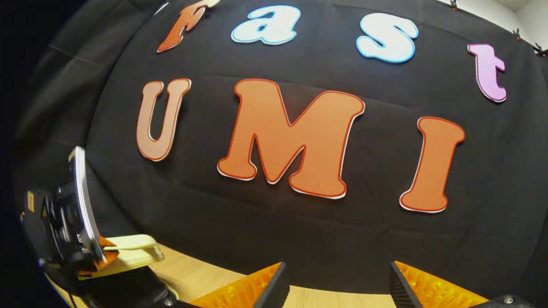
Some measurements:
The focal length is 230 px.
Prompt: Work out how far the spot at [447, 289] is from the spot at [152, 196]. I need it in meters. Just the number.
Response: 0.827

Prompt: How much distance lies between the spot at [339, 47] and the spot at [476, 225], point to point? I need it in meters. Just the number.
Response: 0.765

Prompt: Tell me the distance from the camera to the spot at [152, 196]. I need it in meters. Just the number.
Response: 0.692

